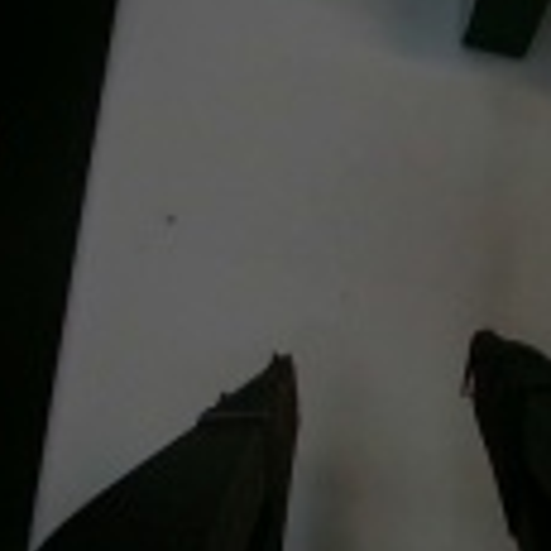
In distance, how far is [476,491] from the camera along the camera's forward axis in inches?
6.86

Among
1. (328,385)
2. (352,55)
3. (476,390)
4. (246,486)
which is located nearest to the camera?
(246,486)

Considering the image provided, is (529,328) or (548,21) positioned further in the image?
(548,21)

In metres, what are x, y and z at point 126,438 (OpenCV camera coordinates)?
(-0.034, 0.029, 0.179)

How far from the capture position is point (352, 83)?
0.662 feet

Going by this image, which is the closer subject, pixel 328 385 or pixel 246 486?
pixel 246 486

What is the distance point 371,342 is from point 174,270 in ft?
0.166

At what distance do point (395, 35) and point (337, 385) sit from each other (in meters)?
0.077

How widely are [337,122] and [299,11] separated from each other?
28mm

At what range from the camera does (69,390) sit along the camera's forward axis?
0.182 m

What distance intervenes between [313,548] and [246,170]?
74mm

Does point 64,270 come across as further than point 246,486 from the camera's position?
Yes

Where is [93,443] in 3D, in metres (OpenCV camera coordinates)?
(-0.042, 0.029, 0.179)

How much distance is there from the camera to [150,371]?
18.3 cm

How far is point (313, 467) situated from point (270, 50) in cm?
8.6

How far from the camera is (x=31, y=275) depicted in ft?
0.625

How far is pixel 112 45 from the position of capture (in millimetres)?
205

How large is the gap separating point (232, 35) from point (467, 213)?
74 mm

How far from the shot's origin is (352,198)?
193 millimetres

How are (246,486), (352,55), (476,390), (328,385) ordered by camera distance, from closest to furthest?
(246,486) < (476,390) < (328,385) < (352,55)

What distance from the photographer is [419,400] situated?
0.591 feet

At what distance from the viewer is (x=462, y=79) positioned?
0.202 meters

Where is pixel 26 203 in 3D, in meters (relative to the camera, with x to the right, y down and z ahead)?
(-0.062, -0.014, 0.195)
